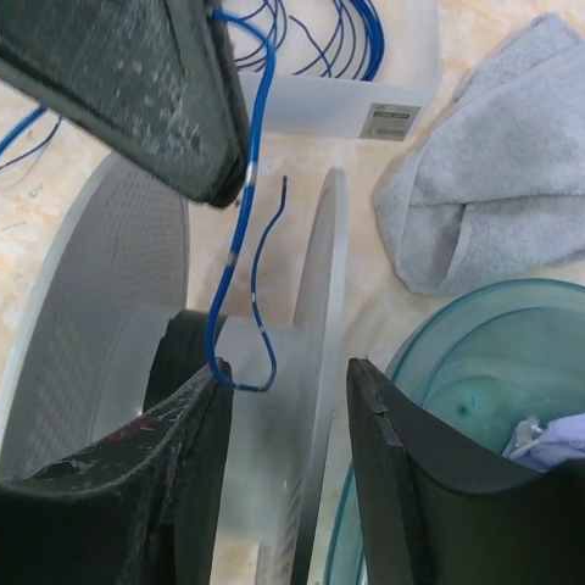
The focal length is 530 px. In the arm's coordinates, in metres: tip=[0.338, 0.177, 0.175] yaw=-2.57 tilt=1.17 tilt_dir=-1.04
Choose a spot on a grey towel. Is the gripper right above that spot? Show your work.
Grey towel: pixel (580, 143)
Spot straight below the gripper: (268, 413)
Gap right in the picture ≈ 0.177 m
Gap up in the picture ≈ 0.151 m
Picture right, in the arm's axes = (cos(yaw), sin(yaw)) = (cos(-2.57), sin(-2.57)) = (-0.841, -0.541)
Picture up, in the arm's axes = (-sin(yaw), cos(yaw)) = (0.541, -0.841)
Move = gap right × picture right + gap up × picture up = 0.177 × (-0.841, -0.541) + 0.151 × (0.541, -0.841) = (-0.067, -0.223) m
Goal = tip + move = (0.338, 0.177) + (-0.067, -0.223) = (0.271, -0.046) m
Distance to move = √((-0.067)² + (-0.223)²) = 0.233 m
Lined up (within 0.02 m)? 0.233 ≥ 0.02, so no
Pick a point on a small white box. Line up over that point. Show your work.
Small white box: pixel (326, 106)
Spot straight below the gripper: (268, 413)
Gap right in the picture ≈ 0.029 m
Gap up in the picture ≈ 0.175 m
Picture right, in the arm's axes = (cos(yaw), sin(yaw)) = (cos(-2.57), sin(-2.57)) = (-0.841, -0.541)
Picture up, in the arm's axes = (-sin(yaw), cos(yaw)) = (0.541, -0.841)
Move = gap right × picture right + gap up × picture up = 0.029 × (-0.841, -0.541) + 0.175 × (0.541, -0.841) = (0.070, -0.163) m
Goal = tip + move = (0.338, 0.177) + (0.070, -0.163) = (0.408, 0.014) m
Distance to move = √(0.070² + (-0.163)²) = 0.177 m
Lined up to begin with (within 0.02 m)? 0.177 ≥ 0.02, so no
